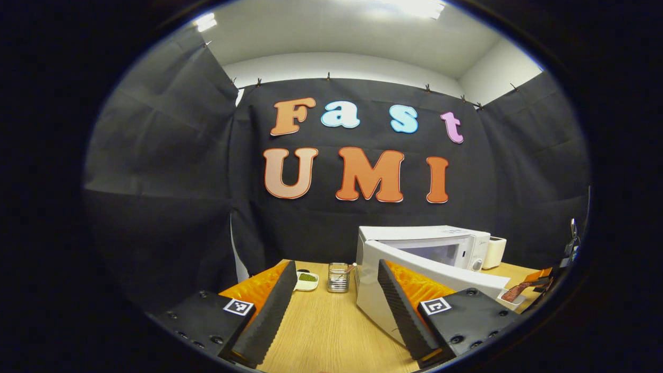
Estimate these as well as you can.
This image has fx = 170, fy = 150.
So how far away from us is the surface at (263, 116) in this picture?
approx. 36.6 inches
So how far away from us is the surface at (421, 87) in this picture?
approx. 40.2 inches
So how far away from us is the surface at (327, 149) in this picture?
approx. 35.3 inches
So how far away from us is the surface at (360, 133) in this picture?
approx. 36.2 inches
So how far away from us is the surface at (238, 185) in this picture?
approx. 34.1 inches
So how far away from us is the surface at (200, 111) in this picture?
approx. 23.3 inches
